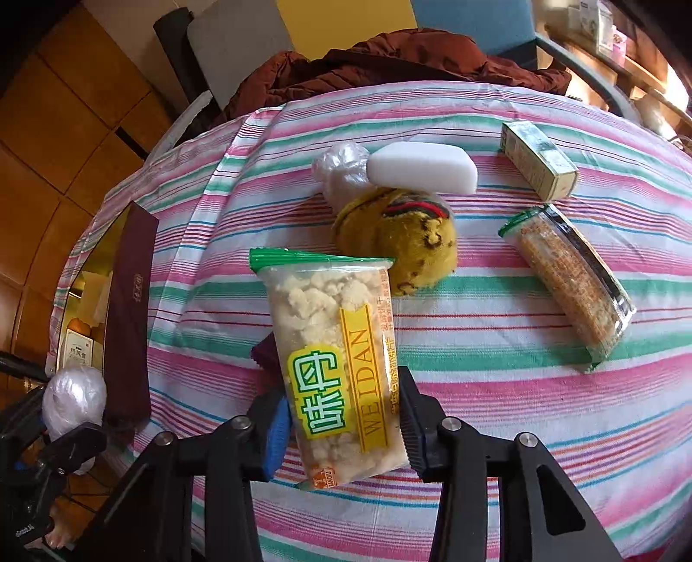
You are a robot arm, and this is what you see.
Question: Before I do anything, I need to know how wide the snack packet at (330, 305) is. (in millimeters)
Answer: 44 mm

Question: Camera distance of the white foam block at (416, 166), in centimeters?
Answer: 12 cm

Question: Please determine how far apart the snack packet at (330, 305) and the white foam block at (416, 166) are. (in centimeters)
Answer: 8 cm

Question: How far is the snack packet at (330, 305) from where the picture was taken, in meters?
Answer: 0.10 m

